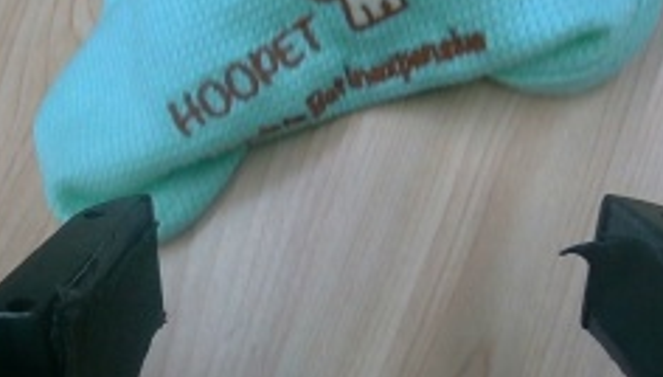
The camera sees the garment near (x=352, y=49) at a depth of 6.3 inches.
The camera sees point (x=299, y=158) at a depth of 6.9 inches.
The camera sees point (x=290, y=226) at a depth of 6.7 inches.
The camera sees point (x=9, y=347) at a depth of 2.7 inches.
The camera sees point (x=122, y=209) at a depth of 3.9 inches.
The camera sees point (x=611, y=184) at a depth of 6.1 inches.
